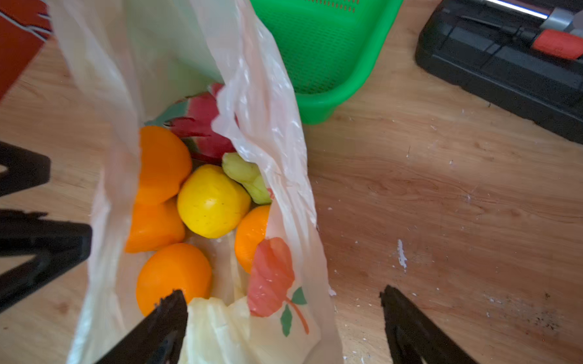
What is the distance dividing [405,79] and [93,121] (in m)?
0.505

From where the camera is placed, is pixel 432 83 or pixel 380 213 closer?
pixel 380 213

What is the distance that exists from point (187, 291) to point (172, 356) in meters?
0.159

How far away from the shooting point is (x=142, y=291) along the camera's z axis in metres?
0.219

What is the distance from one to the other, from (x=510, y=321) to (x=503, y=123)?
8.53 inches

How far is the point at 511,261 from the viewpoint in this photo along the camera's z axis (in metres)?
0.242

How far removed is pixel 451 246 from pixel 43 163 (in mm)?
352

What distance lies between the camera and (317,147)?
0.995 ft

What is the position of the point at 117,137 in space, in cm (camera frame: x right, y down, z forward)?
(-10.1, -2.4, 12.3)

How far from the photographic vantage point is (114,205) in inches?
4.60

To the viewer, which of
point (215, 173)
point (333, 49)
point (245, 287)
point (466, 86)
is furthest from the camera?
point (333, 49)

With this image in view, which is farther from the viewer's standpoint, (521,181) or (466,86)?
(466,86)

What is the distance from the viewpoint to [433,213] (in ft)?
0.865

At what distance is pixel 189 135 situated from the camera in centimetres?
24.2

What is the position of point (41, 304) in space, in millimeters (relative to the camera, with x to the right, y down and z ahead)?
(-321, 147, 275)

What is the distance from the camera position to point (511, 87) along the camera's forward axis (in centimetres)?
26.1

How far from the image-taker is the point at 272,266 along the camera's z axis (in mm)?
155

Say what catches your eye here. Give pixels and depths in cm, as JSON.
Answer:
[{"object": "lemon", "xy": [213, 202], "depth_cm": 22.0}, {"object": "dragon fruit", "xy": [203, 127], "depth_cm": 23.8}, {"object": "green fruit", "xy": [247, 177], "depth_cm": 22.8}]
